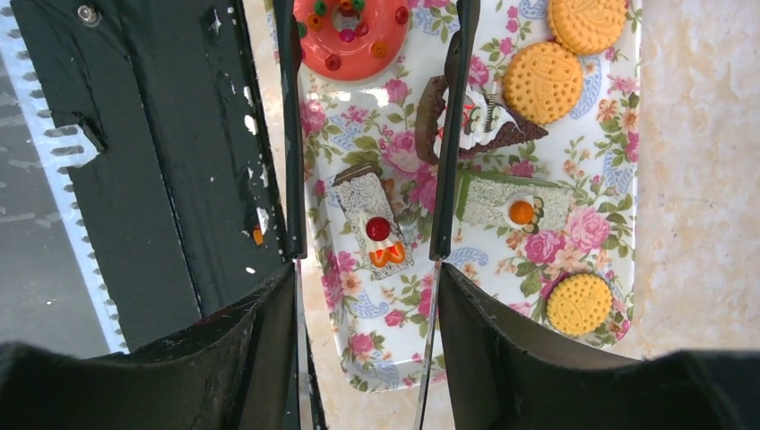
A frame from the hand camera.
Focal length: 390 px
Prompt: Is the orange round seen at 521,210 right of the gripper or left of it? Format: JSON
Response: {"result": "right"}

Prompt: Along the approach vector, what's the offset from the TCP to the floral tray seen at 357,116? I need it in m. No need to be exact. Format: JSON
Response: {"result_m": 0.12}

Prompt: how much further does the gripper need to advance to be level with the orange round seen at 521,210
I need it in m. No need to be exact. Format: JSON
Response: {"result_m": 0.06}

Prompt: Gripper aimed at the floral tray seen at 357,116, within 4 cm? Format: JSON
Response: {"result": true}

